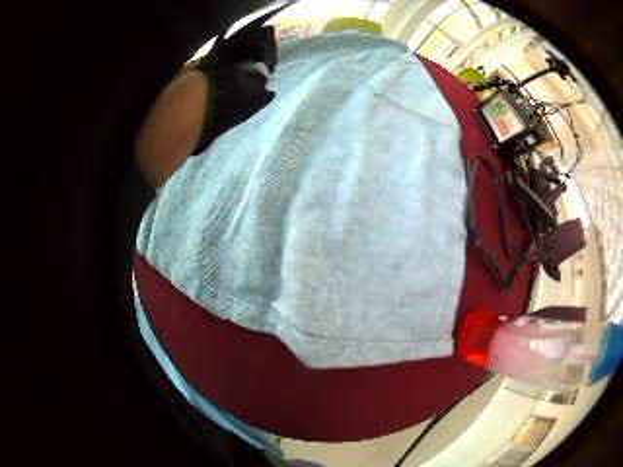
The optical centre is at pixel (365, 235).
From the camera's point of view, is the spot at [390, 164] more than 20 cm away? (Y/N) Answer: N
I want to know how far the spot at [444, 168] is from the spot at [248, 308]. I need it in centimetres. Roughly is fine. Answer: 20 cm
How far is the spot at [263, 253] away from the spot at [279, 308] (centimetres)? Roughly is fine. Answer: 4 cm
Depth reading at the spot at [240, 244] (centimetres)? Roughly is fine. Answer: 8 cm
